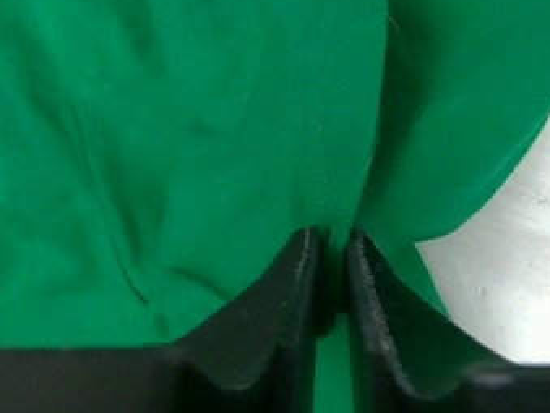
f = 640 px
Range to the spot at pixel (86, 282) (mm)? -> Roughly 227 mm.
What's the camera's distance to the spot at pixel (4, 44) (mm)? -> About 204 mm.
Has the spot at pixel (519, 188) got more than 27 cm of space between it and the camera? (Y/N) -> N
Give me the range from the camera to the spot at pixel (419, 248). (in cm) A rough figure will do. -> 19 cm from the camera.
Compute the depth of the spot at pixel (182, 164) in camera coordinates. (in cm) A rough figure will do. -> Maybe 20 cm.
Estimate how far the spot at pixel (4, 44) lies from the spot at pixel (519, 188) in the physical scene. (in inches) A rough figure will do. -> Around 6 in.
